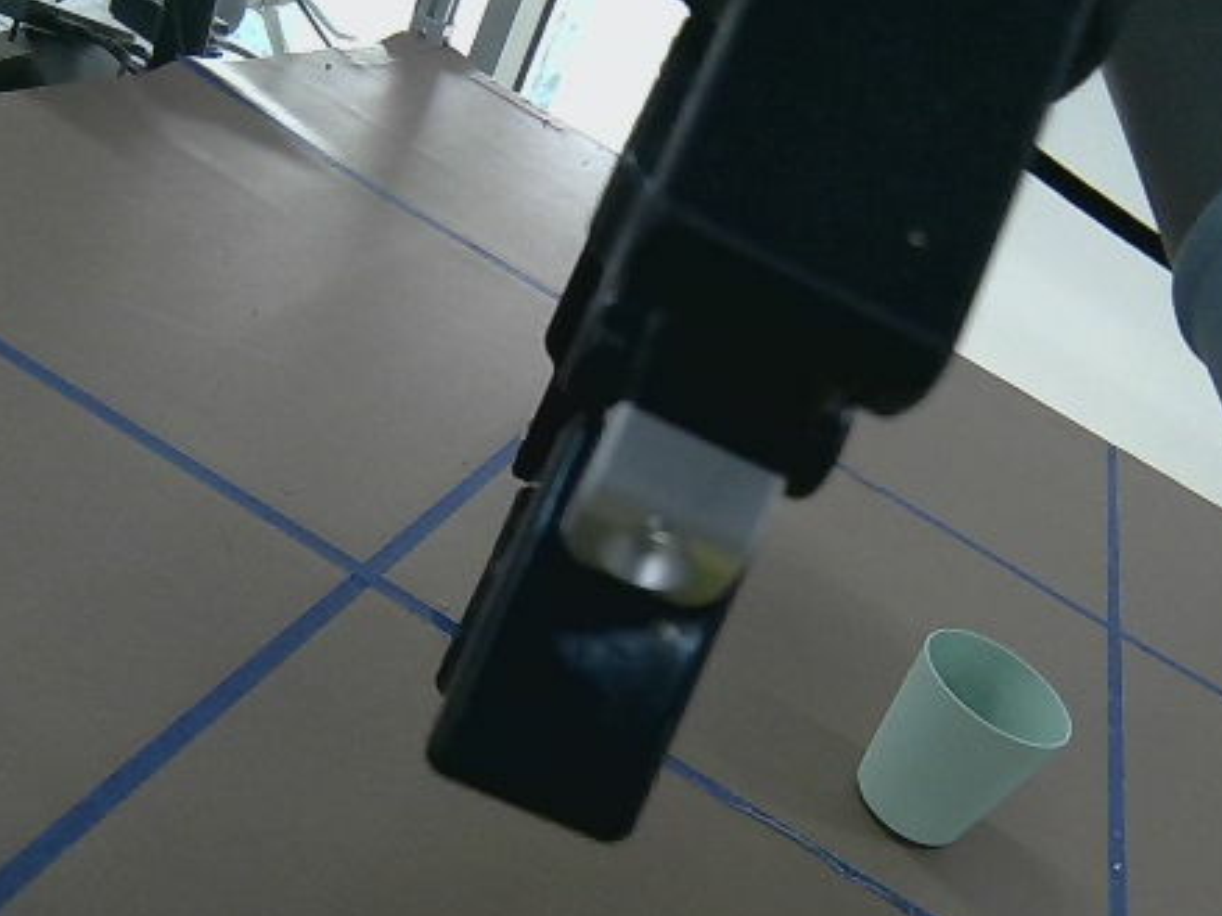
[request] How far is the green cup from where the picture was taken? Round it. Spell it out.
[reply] Fifty-seven centimetres
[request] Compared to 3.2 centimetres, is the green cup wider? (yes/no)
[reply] Yes
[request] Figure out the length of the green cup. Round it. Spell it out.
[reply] Eleven centimetres
